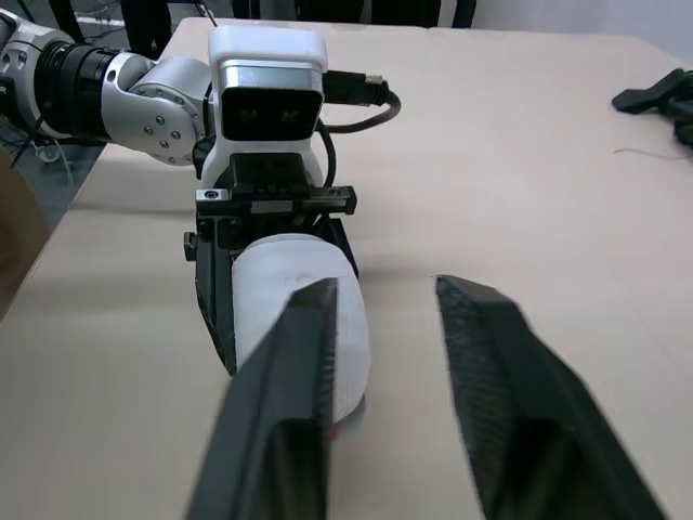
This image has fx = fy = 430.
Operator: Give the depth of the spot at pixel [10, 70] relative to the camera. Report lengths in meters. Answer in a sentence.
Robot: Along the camera's viewing axis, the spot at pixel [10, 70] is 0.258 m out.
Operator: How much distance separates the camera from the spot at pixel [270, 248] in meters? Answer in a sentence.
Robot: The estimated depth of the spot at pixel [270, 248] from the camera is 0.147 m.
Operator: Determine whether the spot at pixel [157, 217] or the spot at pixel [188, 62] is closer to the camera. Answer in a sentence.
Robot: Weighing the spot at pixel [157, 217] against the spot at pixel [188, 62] for camera distance, the nearer is the spot at pixel [188, 62].
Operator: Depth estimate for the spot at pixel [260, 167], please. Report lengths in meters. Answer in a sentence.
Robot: Looking through the camera, the spot at pixel [260, 167] is about 0.197 m away.
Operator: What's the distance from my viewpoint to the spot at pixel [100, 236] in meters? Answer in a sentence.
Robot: The camera depth at the spot at pixel [100, 236] is 0.293 m.
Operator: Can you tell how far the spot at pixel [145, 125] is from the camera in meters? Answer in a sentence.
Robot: From where the picture was taken, the spot at pixel [145, 125] is about 0.263 m away.
